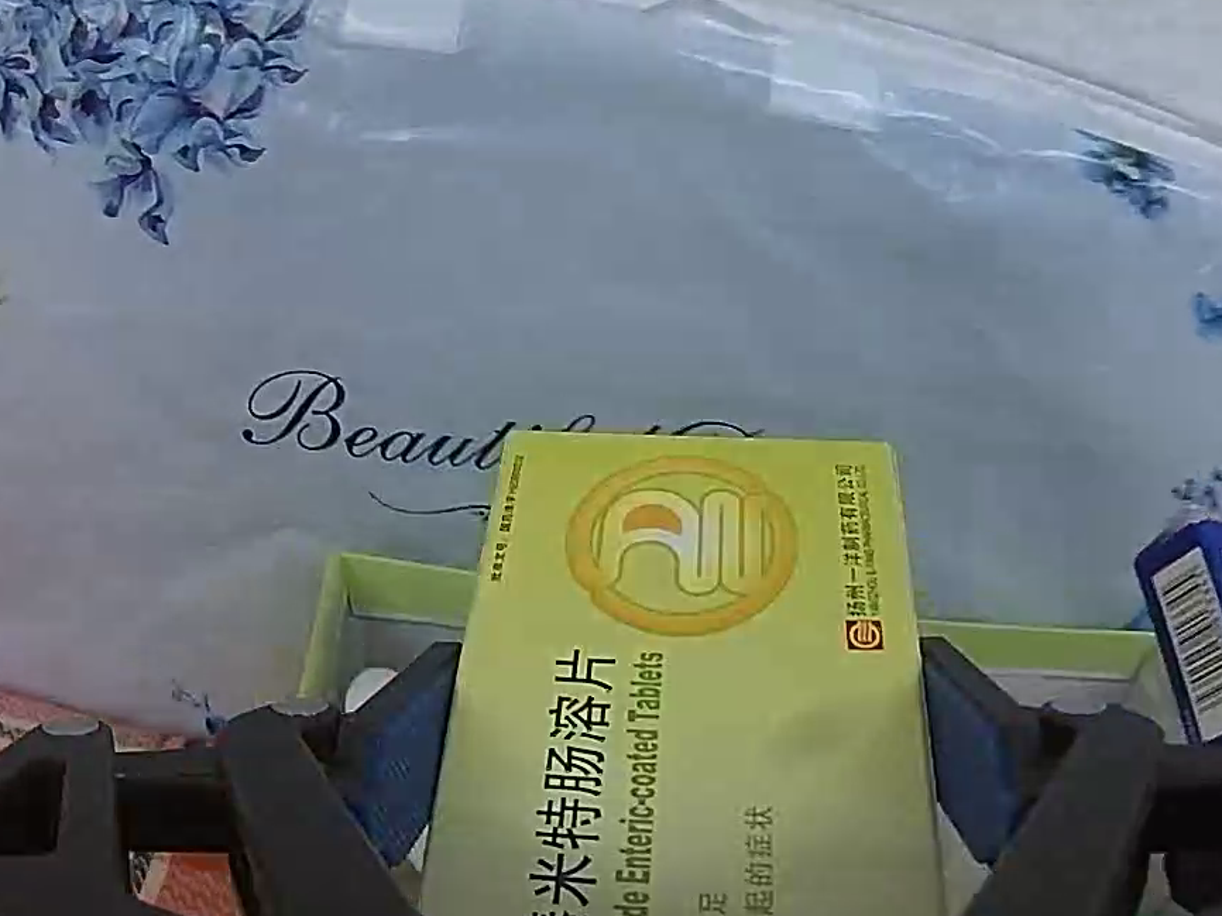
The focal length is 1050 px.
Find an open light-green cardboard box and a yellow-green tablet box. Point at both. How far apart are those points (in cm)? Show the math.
Open light-green cardboard box: pixel (366, 600), depth ≈ 29.1 cm
Yellow-green tablet box: pixel (690, 692), depth ≈ 13.5 cm
Difference across the image ≈ 9.5 cm
Depth difference = 29.1 − 13.5 = 15.6 cm
Total distance = √(difference across the image² + depth difference²) = √(9.5² + 15.6²) = 18.3 cm
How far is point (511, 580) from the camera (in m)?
0.146
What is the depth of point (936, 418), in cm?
29.6
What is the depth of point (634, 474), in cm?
16.0
